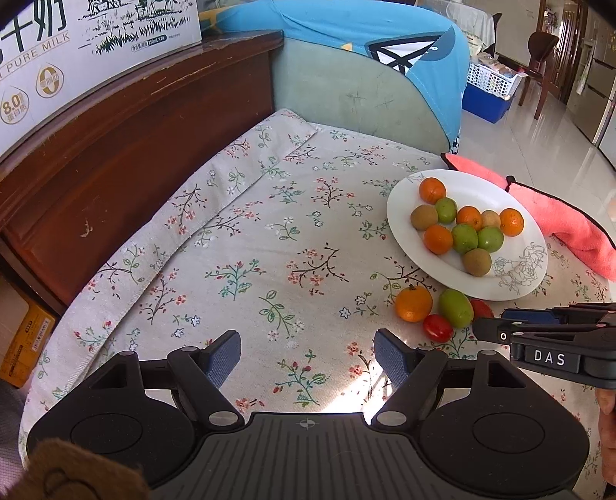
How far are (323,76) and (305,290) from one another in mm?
362

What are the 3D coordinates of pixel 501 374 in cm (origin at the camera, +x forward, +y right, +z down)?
(7.4, 6.3, 3.6)

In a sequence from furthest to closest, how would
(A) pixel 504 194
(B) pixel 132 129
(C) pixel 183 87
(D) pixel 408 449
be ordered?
(A) pixel 504 194, (C) pixel 183 87, (B) pixel 132 129, (D) pixel 408 449

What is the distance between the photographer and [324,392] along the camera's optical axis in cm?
19.9

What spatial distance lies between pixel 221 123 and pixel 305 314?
0.275 meters

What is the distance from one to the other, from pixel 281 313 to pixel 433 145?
37.5cm

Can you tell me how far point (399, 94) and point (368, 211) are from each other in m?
0.222

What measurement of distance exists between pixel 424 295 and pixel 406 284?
3.6cm

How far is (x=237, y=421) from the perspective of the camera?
0.061 metres

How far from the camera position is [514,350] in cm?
13.6

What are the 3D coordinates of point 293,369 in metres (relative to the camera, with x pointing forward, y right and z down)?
(0.210, -0.012, 0.079)

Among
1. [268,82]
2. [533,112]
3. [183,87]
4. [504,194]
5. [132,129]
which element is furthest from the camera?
[533,112]

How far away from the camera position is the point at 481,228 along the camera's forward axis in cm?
27.5

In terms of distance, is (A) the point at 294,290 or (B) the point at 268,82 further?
(B) the point at 268,82

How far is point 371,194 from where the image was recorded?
342 mm

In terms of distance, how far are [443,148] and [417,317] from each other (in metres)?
0.342

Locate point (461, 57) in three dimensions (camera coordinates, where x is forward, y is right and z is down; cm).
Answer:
(29.4, 22.3, -30.5)

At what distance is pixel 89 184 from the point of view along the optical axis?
0.622ft

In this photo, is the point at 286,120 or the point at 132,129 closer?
the point at 132,129

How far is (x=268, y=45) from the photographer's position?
0.333 meters

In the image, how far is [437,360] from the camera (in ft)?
0.285

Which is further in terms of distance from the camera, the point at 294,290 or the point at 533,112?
the point at 533,112

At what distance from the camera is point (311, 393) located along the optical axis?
19.8 cm
